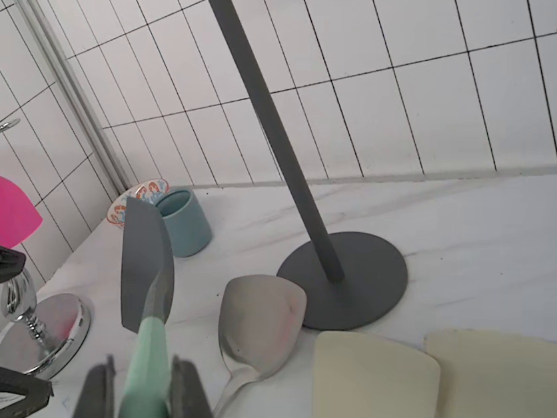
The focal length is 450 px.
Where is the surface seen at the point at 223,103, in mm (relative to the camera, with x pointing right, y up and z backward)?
(-91, 164, -739)

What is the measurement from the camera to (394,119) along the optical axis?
2.141 feet

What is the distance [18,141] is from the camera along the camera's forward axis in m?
0.754

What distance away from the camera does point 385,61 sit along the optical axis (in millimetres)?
609

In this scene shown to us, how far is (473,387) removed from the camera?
15.64 inches

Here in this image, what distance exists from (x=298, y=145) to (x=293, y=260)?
203mm

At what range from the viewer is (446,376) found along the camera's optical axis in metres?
0.405

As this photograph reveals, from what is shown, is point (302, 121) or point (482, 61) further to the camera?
point (302, 121)

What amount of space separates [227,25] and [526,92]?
0.355m

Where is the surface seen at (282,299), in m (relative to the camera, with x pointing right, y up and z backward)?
(-0.003, -0.086, -0.508)

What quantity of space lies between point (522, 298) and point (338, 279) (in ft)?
0.506

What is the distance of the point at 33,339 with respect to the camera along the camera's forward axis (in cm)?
60.4

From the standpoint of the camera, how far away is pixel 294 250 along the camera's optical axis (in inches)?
24.10

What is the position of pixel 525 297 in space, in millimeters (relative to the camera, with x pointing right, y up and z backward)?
(198, -64, -481)

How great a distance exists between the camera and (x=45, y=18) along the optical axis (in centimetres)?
77.1

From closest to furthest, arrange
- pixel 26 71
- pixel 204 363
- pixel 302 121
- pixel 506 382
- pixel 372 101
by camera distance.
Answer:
1. pixel 506 382
2. pixel 204 363
3. pixel 372 101
4. pixel 302 121
5. pixel 26 71

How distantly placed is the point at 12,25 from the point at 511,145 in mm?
810

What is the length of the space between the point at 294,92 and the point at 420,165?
0.610 ft

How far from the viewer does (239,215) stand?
28.66 inches

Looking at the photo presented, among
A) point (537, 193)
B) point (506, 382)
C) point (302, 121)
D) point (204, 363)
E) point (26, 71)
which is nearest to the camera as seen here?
point (506, 382)

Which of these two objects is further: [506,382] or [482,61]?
[482,61]

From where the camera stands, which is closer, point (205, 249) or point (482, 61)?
point (482, 61)

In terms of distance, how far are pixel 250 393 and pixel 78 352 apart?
266 mm
